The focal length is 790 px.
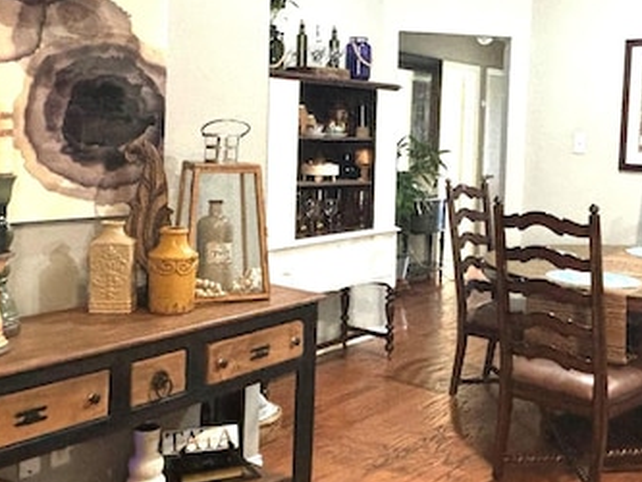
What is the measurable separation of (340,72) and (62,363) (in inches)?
102

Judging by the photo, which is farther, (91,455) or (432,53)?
(432,53)

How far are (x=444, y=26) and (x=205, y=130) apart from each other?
2.75 meters

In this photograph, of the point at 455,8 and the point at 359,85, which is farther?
the point at 455,8

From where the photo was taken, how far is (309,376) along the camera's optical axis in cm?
264

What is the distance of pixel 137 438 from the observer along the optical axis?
248cm

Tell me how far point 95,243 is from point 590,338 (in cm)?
163

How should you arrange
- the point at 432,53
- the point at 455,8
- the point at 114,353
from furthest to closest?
the point at 432,53 > the point at 455,8 > the point at 114,353

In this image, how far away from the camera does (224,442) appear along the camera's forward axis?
266cm

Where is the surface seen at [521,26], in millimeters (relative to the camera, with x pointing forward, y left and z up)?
(5056, -1336, 1431)

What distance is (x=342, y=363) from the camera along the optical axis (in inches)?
175

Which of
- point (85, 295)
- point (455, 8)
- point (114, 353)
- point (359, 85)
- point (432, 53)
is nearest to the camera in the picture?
point (114, 353)

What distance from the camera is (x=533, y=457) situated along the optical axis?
3070 millimetres

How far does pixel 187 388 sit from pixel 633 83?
3.57 meters

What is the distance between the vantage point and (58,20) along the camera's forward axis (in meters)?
2.26

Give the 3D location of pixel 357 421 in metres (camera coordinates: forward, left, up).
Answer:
(3.57, -0.17, -0.79)

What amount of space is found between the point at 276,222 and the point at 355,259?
685 mm

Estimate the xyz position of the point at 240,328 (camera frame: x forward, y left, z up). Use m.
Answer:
(2.39, 0.24, -0.26)

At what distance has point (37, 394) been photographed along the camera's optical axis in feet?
6.28

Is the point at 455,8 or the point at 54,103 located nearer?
the point at 54,103

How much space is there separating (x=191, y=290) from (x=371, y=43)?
2896mm

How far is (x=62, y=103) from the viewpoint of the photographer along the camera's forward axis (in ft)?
7.58

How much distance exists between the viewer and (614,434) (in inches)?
135
